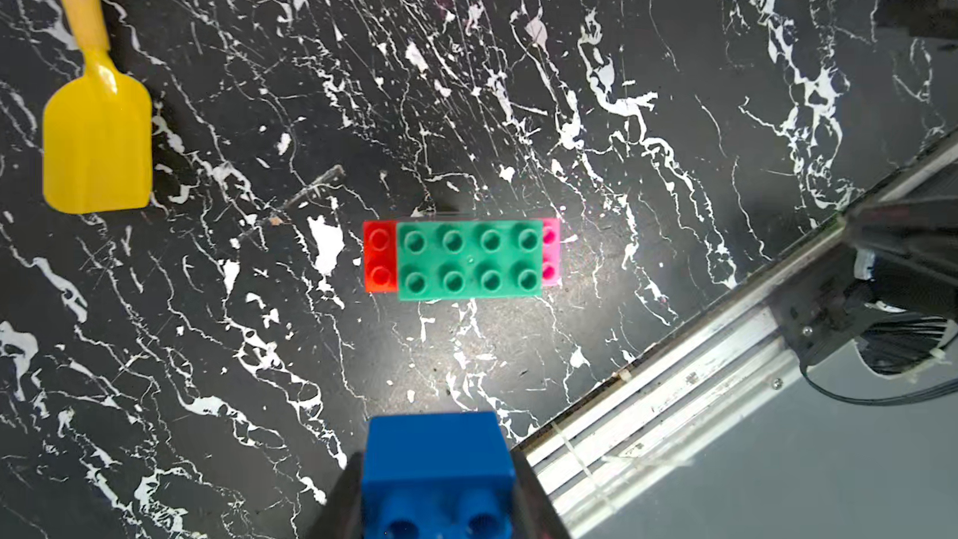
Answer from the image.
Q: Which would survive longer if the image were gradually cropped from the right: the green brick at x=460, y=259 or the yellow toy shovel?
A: the yellow toy shovel
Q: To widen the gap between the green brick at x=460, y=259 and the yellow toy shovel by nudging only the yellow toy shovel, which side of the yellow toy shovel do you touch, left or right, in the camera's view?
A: right
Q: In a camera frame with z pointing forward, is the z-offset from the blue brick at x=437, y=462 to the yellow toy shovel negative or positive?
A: positive
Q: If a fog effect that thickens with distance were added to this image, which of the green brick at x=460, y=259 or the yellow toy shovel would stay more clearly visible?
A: the green brick
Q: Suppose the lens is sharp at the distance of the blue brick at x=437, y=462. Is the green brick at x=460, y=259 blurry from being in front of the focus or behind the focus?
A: behind the focus
